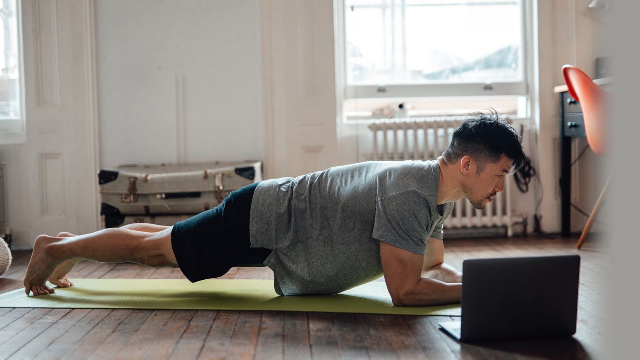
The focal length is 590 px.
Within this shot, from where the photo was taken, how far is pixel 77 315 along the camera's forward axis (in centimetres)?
181

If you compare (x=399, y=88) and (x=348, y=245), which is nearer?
(x=348, y=245)

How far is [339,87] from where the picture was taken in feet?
12.4

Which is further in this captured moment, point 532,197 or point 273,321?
point 532,197

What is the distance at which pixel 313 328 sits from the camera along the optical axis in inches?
64.2

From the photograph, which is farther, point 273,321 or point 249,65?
point 249,65

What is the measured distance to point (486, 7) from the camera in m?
3.82

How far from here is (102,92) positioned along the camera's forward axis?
3658 mm

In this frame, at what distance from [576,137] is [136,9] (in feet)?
8.92

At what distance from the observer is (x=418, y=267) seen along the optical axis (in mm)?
1663

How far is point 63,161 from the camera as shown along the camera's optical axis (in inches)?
142

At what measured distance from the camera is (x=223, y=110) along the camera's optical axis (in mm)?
3680

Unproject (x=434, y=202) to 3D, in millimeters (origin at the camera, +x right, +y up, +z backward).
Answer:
(334, -66, -1710)

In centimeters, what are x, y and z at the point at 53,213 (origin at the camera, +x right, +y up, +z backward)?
(-164, -20, -360)

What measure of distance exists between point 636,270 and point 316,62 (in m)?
3.34

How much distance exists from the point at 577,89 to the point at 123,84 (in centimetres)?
260

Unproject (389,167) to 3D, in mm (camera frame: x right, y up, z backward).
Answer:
(208, 37, -1769)

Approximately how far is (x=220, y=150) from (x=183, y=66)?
22.5 inches

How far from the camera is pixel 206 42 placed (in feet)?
12.0

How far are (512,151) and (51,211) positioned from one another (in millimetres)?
2944

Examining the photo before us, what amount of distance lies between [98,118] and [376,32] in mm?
1840
